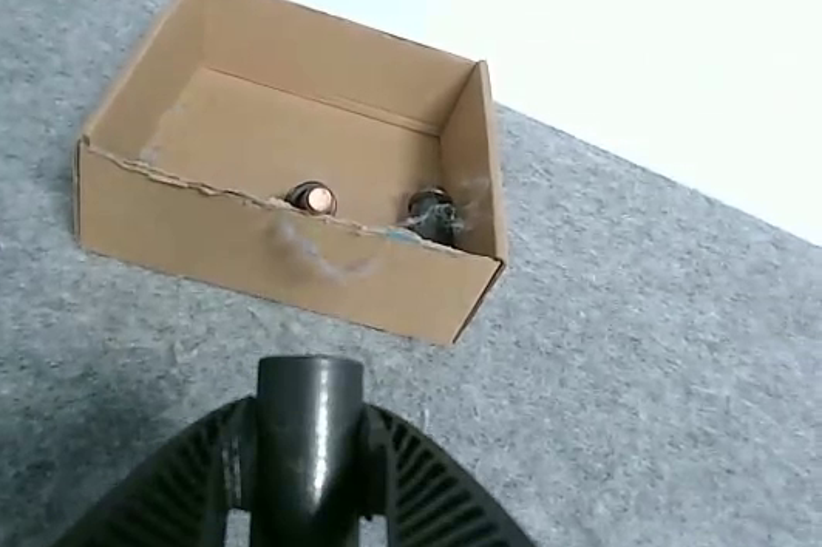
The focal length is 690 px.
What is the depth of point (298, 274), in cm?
25.4
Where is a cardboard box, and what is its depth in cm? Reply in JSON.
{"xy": [251, 95], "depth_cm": 36.1}
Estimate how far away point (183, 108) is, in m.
0.335
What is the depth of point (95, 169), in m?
0.229
